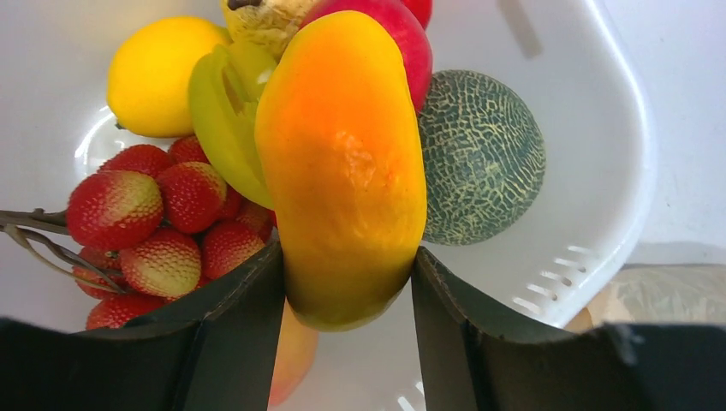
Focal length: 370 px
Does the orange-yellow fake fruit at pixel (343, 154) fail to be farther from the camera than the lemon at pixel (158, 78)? yes
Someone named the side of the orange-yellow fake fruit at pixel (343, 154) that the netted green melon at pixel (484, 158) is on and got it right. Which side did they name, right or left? right
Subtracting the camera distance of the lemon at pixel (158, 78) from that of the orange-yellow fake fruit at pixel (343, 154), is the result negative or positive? negative
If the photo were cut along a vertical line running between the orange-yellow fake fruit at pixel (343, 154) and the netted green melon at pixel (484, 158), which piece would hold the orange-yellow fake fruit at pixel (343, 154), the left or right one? left
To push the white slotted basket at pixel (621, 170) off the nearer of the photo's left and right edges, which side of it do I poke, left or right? left
